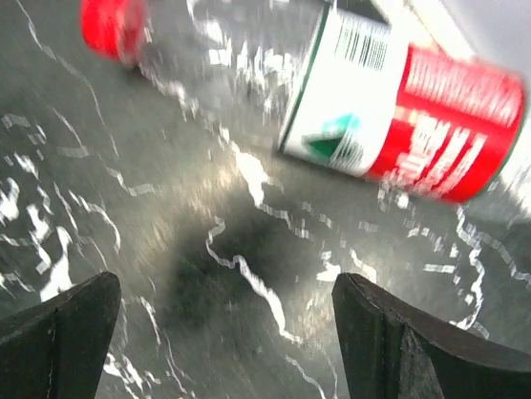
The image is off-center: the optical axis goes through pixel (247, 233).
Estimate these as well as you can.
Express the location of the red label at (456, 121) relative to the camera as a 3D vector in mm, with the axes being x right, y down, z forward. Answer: (81, -43, 160)
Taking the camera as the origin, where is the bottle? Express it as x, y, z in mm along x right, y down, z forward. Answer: (29, -58, 164)
